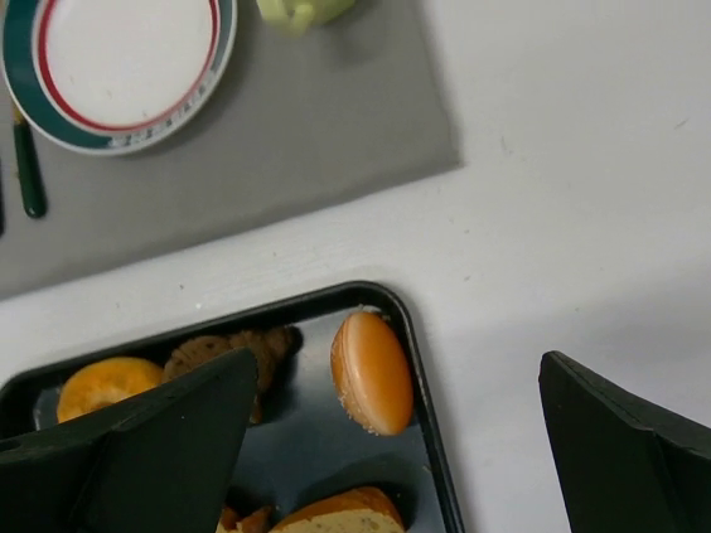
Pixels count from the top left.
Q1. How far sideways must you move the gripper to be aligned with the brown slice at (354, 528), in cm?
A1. 3.4 cm to the left

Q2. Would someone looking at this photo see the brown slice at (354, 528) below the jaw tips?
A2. yes

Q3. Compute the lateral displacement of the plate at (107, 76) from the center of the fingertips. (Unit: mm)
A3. 243 mm to the left

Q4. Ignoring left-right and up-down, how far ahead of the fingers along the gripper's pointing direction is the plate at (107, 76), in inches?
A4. 12.1 in

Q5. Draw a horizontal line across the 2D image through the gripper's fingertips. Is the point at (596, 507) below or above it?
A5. below

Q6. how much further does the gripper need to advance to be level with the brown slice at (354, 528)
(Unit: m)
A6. 0.011 m

